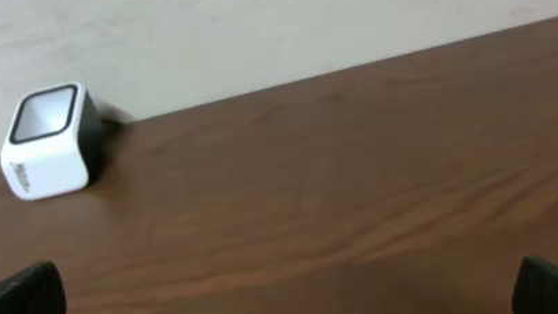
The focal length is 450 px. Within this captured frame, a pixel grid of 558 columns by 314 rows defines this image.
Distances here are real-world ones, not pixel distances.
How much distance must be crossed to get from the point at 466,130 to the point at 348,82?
18.0 cm

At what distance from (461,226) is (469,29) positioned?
0.359 m

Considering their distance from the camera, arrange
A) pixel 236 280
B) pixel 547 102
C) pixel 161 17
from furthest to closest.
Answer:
pixel 161 17, pixel 547 102, pixel 236 280

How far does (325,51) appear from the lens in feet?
1.889

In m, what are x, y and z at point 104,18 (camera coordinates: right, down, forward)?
(-0.211, -0.168, 0.533)

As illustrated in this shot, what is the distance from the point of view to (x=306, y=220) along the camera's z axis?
362mm

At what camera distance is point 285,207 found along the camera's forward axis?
382 mm

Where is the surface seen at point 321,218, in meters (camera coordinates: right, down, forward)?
(0.034, 0.049, 0.360)

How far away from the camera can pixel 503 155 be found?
371mm

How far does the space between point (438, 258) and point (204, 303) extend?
0.534ft

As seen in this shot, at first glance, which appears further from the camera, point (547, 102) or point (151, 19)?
point (151, 19)

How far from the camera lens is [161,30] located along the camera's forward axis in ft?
1.791

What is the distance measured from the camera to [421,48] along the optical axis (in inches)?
22.98

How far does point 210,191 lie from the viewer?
1.404 feet

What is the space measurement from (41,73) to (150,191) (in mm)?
248

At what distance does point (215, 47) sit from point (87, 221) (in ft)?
0.857

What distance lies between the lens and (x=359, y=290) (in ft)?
0.965

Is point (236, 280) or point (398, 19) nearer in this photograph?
point (236, 280)

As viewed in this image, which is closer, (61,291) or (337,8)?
(61,291)

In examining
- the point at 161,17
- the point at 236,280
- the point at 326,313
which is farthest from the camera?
the point at 161,17

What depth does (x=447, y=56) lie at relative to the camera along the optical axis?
55.0 cm

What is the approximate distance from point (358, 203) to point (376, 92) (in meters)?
0.196

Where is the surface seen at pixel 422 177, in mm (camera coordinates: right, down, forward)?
(121, 17, 373)
